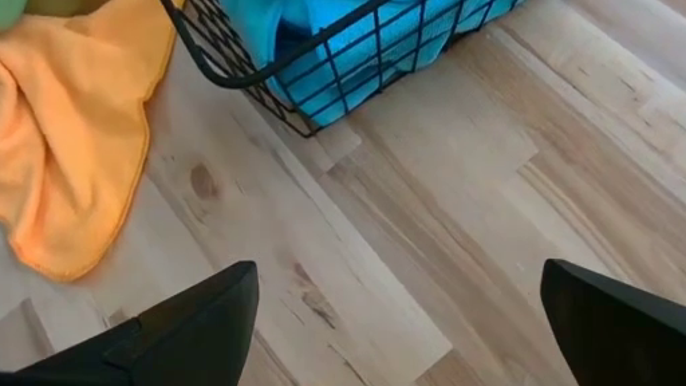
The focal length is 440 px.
please estimate depth for the point at <551, 152>
Reply in plain English.
Answer:
28.4 cm, roughly.
distance from camera to the point at <508, 379>? Reply in plain English.
Answer:
24.8 cm from the camera.
Depth-wise, the point at <575, 95> or the point at <539, 373>: which comes first? Reply in plain English.
Answer:
The point at <539, 373> is in front.
If I'm looking through this camera, how far away is the point at <379, 346>? Reply in plain English.
Answer:
About 27.0 cm.
Please report the distance between the lens and the point at <385, 195>. Reply in plain English.
Answer:
Somewhere near 30.0 cm.
Please give distance of the point at <575, 95> from the point at <539, 373>. Reply in plain English.
Answer:
18.4 cm or so.
